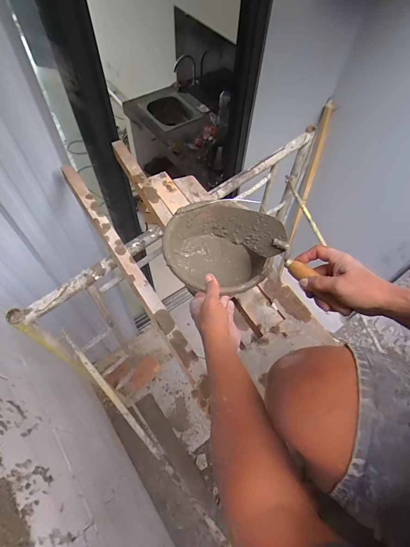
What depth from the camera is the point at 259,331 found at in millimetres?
741

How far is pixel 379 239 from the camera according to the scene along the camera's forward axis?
175.3 centimetres

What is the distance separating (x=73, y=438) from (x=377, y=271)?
1.981 m

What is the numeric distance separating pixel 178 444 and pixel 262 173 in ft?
6.347

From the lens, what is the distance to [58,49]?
3.133 ft

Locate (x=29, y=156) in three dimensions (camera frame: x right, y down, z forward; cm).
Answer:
(-54.6, -36.4, 93.9)

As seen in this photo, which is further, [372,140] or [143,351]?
[143,351]

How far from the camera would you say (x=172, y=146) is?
8.053 ft

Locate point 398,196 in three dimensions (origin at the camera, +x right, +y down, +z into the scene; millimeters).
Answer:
(945, -377, 1473)

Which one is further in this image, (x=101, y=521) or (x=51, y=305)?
(x=101, y=521)

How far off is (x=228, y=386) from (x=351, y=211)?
4.632 feet

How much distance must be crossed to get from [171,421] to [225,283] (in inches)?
74.87

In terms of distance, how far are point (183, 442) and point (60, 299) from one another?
1.798 m

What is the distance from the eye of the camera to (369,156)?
1197 mm

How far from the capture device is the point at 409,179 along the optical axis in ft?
4.513

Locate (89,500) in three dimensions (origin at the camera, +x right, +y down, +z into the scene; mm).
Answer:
(-387, 760, 1006)

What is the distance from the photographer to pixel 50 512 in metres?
0.757

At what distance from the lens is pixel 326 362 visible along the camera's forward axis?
29.0 cm

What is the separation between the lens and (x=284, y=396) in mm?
285

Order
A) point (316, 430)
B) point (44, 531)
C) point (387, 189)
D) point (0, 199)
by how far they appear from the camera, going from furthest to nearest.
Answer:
point (387, 189)
point (0, 199)
point (44, 531)
point (316, 430)

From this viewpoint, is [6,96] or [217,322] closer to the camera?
[217,322]

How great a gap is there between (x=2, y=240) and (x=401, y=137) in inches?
60.71

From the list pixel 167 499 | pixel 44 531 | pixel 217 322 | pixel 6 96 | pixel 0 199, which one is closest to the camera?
pixel 217 322
